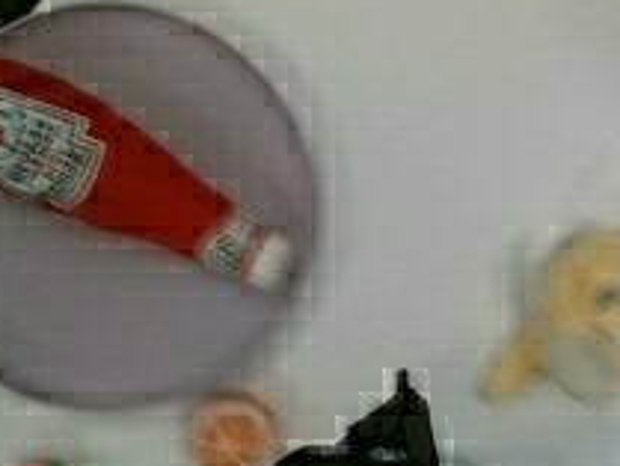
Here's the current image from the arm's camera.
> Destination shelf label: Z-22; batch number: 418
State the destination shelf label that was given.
The destination shelf label is Z-22.
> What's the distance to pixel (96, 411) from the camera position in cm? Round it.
Close to 59cm.
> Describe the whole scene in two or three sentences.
A red bottle with a white cap and a pale label lies on a round greyish plate on a light surface. A blurry yellow object is at the right edge, and a round orange item sits near the bottom. Next to the orange item, a dark pointed shape pokes up from the bottom edge.
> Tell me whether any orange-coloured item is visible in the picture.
Yes, there is an orange-coloured item in the picture.
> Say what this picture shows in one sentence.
It shows a slightly blurry view of a pale surface holding a red bottle on a round plate, with a few other colourful items around it.
